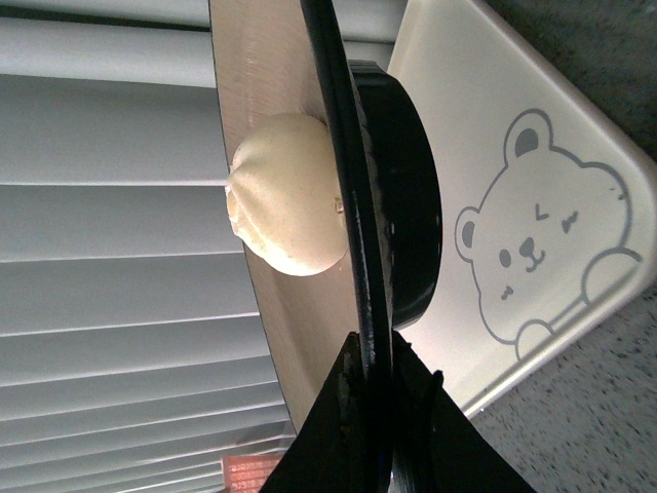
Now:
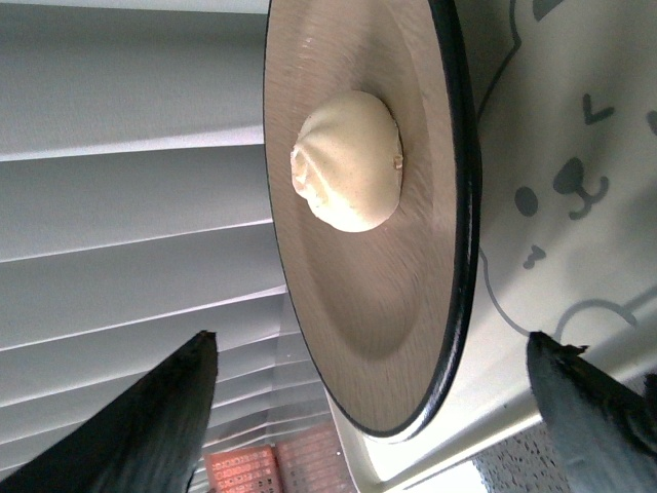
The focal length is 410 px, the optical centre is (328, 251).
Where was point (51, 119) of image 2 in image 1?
[181, 159]
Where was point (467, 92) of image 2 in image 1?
moved
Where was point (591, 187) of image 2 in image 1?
[537, 254]
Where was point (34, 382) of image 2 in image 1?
[102, 360]
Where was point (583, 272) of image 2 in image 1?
[531, 303]
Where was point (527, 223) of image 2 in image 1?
[505, 272]
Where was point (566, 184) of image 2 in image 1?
[525, 251]
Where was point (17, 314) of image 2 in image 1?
[107, 300]
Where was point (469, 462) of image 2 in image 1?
hidden
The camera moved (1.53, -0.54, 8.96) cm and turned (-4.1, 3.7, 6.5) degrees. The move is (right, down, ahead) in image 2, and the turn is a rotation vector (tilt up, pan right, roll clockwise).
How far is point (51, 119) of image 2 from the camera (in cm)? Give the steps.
In image 1: (181, 159)
Lens distortion: small
Corrected for the turn = (181, 159) rotated by (4.1, -3.7, -6.5) degrees = (136, 144)
Disparity in x = 136 - 51 = 85 px
Pixels from centre = 136 - 328 = -192 px
Depth = (focal length * move right - pixels from centre * move ahead) / disparity = (410 * 1.53 - (-192) * 8.96) / 85 = (627.3 - (-1720.32)) / 85 = 2347.62 / 85 = 27.6 cm
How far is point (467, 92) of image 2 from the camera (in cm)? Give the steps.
In image 1: it moved, so can't triangulate
Depth ≈ 8.1 cm
